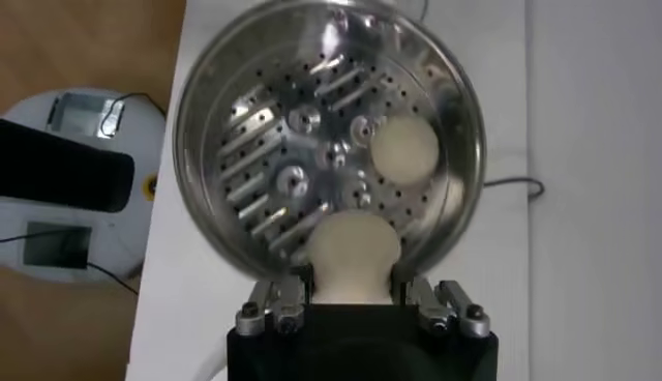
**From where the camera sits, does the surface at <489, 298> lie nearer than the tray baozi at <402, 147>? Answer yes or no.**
no

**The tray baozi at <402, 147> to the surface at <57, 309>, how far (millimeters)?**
1350

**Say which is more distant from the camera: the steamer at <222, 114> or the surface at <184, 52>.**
surface at <184, 52>

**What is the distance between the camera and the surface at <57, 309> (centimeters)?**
114.7

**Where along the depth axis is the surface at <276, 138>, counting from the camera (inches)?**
15.1

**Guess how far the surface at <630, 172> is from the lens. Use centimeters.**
58.2

